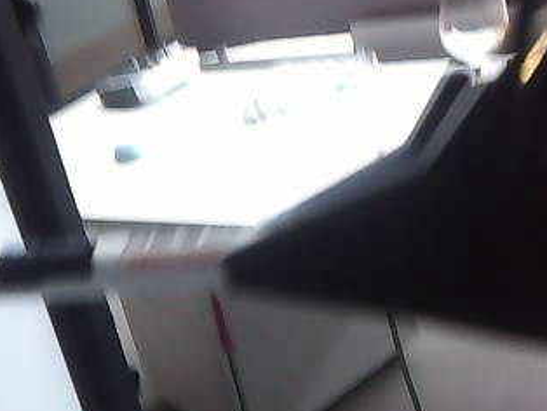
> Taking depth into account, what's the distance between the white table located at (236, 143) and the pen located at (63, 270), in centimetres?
98.3
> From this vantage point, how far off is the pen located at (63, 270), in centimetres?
21.4
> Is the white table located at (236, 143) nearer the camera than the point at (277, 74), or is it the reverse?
white table located at (236, 143)
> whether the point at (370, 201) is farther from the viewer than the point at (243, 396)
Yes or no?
no
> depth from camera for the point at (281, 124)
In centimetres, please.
123.1
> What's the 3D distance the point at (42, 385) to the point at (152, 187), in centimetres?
66.2
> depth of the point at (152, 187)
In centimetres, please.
109.9
